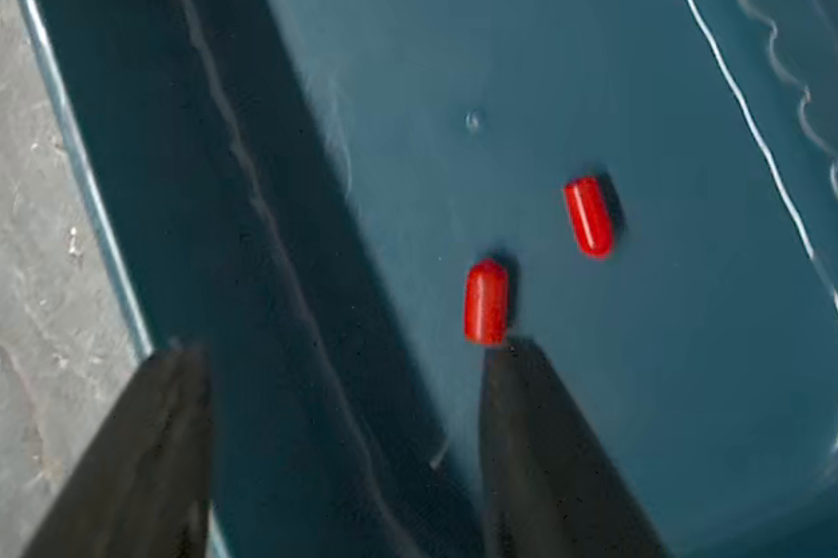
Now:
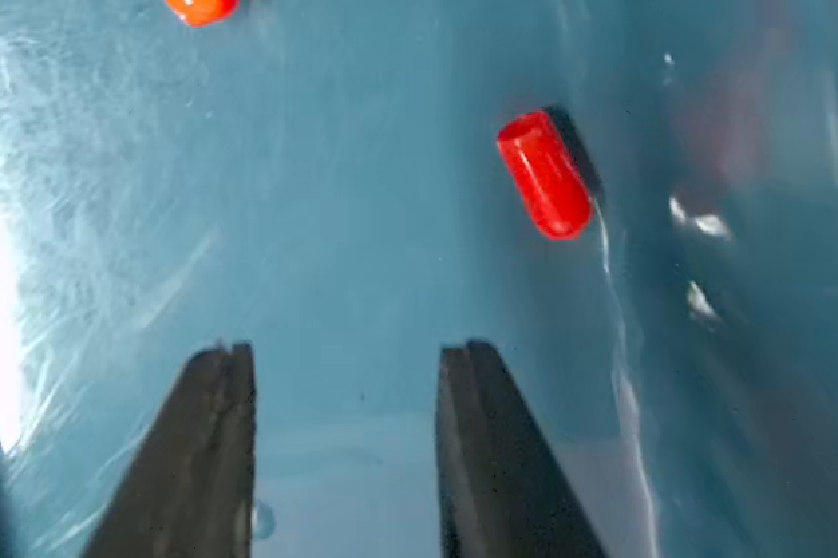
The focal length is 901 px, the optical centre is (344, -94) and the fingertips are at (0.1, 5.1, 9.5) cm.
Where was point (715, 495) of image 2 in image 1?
[742, 18]
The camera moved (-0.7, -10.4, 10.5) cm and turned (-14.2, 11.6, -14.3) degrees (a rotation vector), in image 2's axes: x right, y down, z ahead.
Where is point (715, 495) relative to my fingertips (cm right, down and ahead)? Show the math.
Match in image 1: (742, 18)
Lens distortion: small
Corrected for the turn = (742, 18) rotated by (14.2, -11.6, 14.3) degrees = (528, -138)
Shift in y = -138 - 495 = -633 px
Pixels from centre = -138 - (-94) = -44 px
Depth = (focal length * move down - pixels from centre * move ahead) / shift = (901 * (-10.4) - (-44) * 10.5) / (-633) = (-9370.4 - (-462)) / (-633) = -8908.4 / (-633) = 14.1 cm
Right of the camera ~ 5.8 cm
Down from the camera ~ 8.6 cm
Offset = (right, down, depth) - fingertips = (5.8, 8.6, 14.1) - (0.1, 5.1, 9.5) = (5.7, 3.5, 4.6) cm
Between the fingers? no
